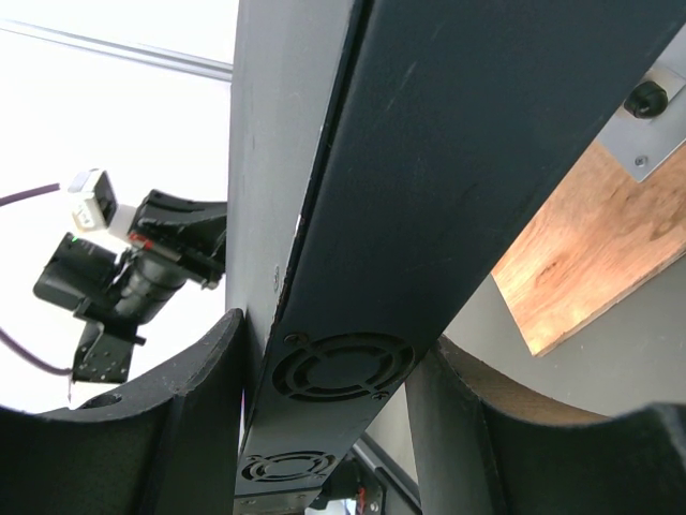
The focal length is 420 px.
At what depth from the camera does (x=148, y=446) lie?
6.1 centimetres

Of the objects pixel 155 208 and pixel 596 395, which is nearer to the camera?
pixel 596 395

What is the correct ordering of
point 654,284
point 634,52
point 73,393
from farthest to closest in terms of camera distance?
1. point 73,393
2. point 654,284
3. point 634,52

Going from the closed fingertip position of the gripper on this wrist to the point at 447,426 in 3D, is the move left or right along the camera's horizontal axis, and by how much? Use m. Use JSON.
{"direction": "right", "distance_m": 0.026}

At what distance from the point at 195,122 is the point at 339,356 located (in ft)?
3.029

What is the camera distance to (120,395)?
0.249 feet

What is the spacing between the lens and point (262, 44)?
141 millimetres

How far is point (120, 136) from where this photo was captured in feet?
2.815

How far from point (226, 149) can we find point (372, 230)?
0.936 m

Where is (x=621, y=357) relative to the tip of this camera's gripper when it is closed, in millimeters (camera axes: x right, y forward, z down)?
(228, 186, 58)

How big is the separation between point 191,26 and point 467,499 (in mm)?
942

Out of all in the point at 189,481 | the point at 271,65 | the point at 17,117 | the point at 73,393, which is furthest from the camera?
the point at 17,117

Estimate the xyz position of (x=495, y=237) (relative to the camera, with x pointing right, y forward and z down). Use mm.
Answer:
(29, 78, -4)

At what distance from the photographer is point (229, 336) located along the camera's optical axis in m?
0.114

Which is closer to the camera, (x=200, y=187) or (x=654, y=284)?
(x=654, y=284)

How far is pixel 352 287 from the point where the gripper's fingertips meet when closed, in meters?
0.068

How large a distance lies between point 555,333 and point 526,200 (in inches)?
14.22

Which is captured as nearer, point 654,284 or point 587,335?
point 654,284

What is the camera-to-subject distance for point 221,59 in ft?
2.876

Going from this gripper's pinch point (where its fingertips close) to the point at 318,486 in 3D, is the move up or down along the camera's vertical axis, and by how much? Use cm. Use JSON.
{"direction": "down", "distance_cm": 8.3}

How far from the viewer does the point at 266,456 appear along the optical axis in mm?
150

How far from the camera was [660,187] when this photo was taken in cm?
30.7

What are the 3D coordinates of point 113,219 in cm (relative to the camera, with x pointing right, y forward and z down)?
(-21.2, 38.4, -3.8)

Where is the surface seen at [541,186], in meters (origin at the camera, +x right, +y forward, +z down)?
(0.033, 0.070, -0.013)

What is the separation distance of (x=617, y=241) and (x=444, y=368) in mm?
315

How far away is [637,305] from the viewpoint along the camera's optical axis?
32.6 cm

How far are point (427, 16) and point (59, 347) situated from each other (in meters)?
0.977
